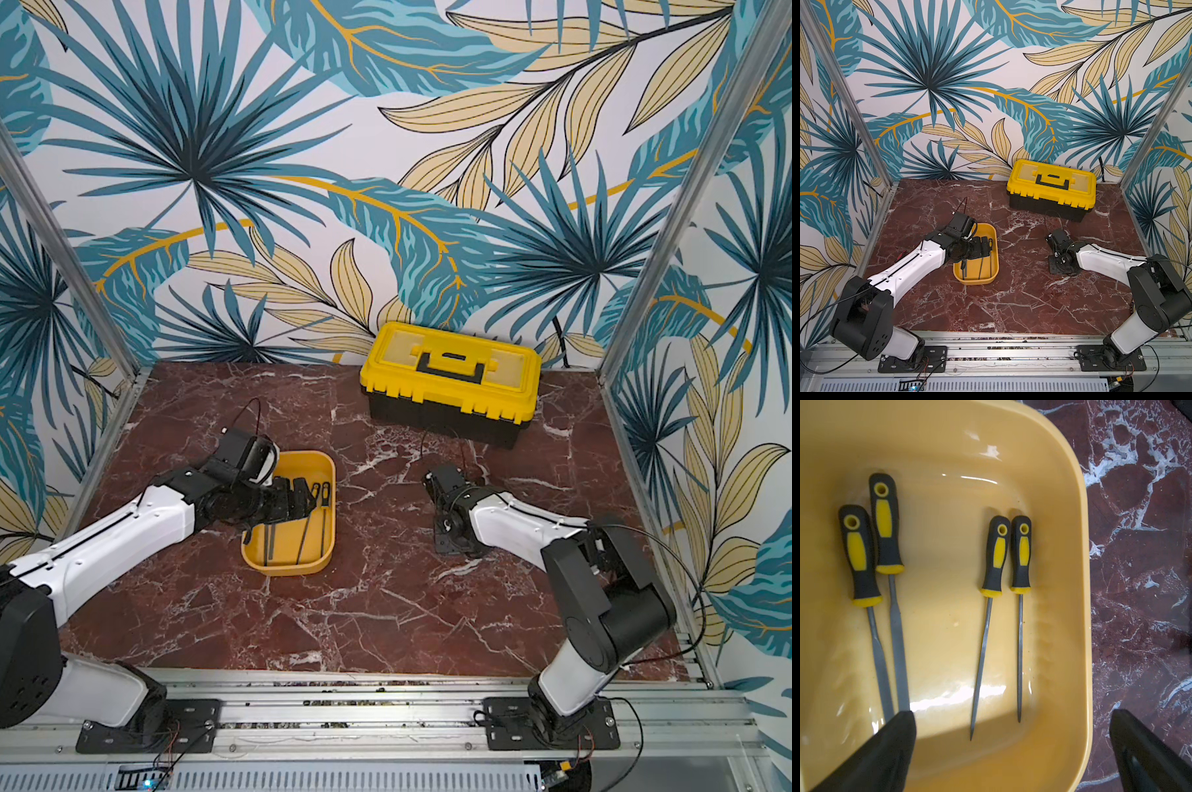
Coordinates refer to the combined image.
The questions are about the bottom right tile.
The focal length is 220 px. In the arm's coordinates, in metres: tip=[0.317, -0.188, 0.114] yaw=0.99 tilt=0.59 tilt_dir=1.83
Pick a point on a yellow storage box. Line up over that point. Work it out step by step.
Yellow storage box: pixel (1072, 570)
Spot straight below the gripper: (966, 656)
Offset right in the picture ≈ 0.063 m
Offset up in the picture ≈ 0.064 m
Picture right, in the arm's axes = (cos(yaw), sin(yaw)) = (cos(0.99), sin(0.99)) = (0.549, 0.836)
Picture up, in the arm's axes = (-sin(yaw), cos(yaw)) = (-0.836, 0.549)
Move = offset right * picture right + offset up * picture up = 0.063 * (0.549, 0.836) + 0.064 * (-0.836, 0.549) = (-0.019, 0.088) m
Target = tip + move = (0.317, -0.188) + (-0.019, 0.088) = (0.298, -0.100) m
Distance to move = sqrt((-0.019)^2 + 0.088^2) = 0.090 m
Lined up before the move (within 0.02 m)? 0.090 >= 0.02, so no
